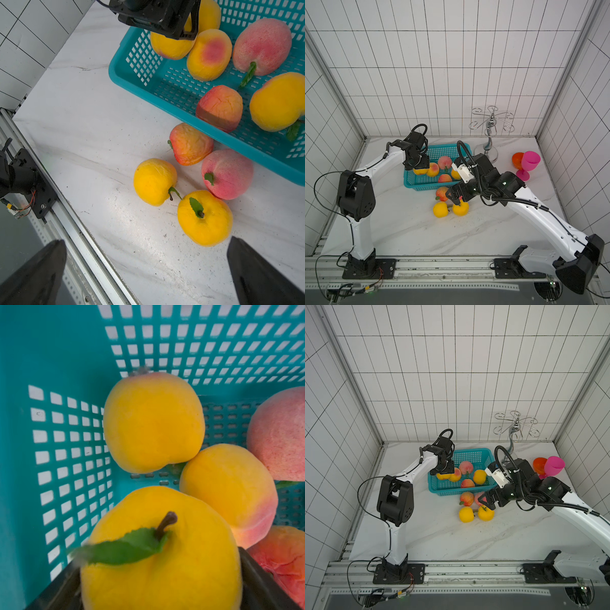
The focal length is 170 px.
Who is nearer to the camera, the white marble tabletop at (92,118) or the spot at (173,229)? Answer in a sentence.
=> The spot at (173,229) sits closer.
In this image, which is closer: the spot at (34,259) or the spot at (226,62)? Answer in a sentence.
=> The spot at (34,259) sits closer.
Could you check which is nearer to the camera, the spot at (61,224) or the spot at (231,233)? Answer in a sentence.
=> It looks like the spot at (231,233) is nearer.
